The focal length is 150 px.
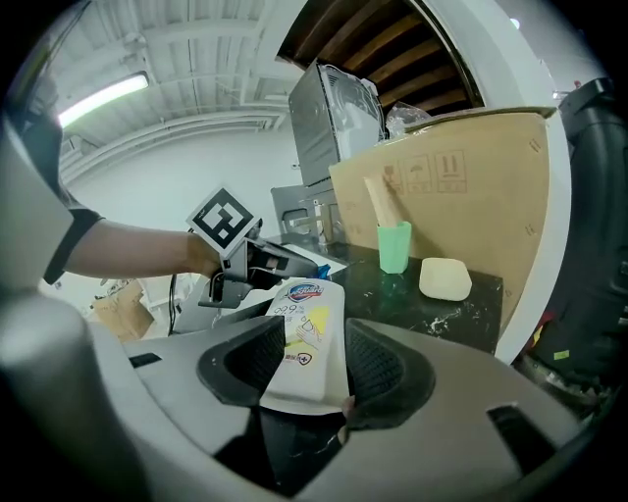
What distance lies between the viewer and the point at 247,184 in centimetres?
217.7

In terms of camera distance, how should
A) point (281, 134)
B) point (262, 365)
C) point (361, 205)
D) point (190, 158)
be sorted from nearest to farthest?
point (262, 365) → point (361, 205) → point (190, 158) → point (281, 134)

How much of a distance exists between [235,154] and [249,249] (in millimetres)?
2644

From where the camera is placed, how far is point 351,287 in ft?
0.835

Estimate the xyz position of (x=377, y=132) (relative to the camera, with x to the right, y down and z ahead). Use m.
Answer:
(0.410, -0.751, 0.803)

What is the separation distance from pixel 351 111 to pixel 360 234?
0.836 metres

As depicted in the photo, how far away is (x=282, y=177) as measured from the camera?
2429 millimetres

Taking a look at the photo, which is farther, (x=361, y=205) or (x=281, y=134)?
(x=281, y=134)

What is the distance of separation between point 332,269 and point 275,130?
2941 mm

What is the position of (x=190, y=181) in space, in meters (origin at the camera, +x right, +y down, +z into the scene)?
(-1.878, -0.969, 1.753)

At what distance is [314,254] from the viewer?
0.503 metres

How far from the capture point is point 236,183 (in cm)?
209.6

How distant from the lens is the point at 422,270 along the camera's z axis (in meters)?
0.216

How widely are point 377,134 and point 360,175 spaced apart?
2.542 ft

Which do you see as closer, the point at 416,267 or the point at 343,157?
the point at 416,267

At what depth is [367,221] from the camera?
1.308 ft

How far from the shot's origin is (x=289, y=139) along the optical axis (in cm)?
239.0

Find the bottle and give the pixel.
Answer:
(303, 332)
